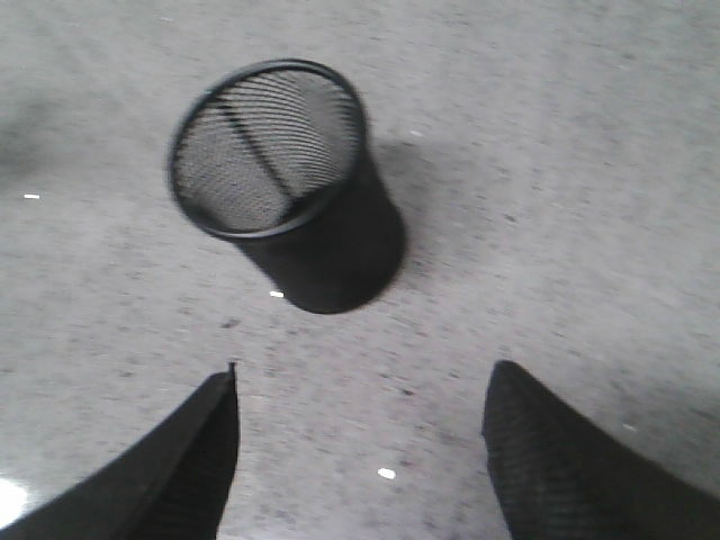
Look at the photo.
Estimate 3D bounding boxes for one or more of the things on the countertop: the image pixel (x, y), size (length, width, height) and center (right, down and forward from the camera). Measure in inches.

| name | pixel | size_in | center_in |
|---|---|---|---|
| black mesh pen holder | [273, 161] | [3.4, 3.3, 3.7] | [-1.1, -1.3, 10.6] |

